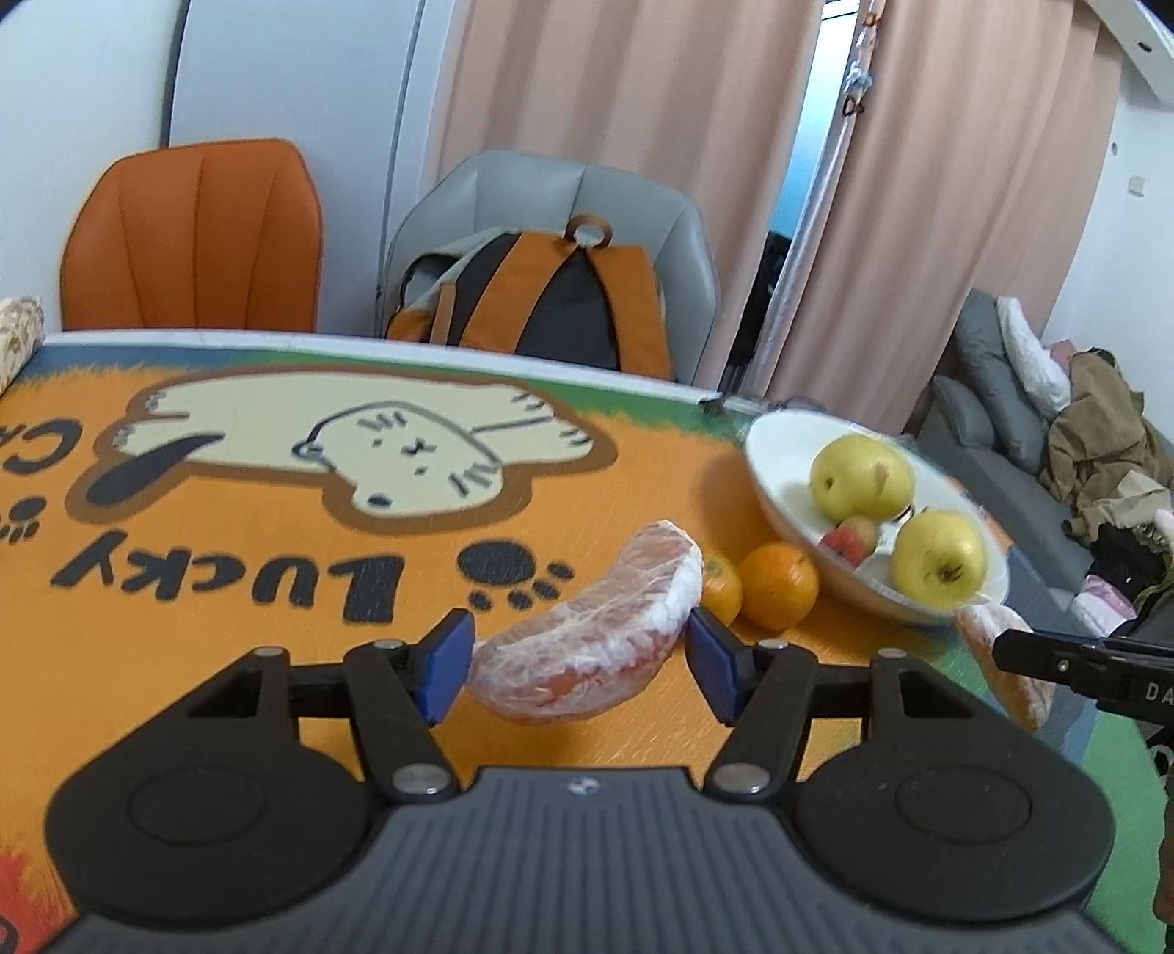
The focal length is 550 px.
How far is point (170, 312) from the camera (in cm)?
69.2
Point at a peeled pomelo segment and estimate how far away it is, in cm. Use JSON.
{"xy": [580, 657], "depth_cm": 12.7}
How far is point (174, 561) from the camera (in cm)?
19.6
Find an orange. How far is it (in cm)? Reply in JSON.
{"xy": [780, 581], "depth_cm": 23.7}
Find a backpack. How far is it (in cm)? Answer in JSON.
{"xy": [548, 296], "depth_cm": 64.5}
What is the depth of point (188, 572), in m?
0.20
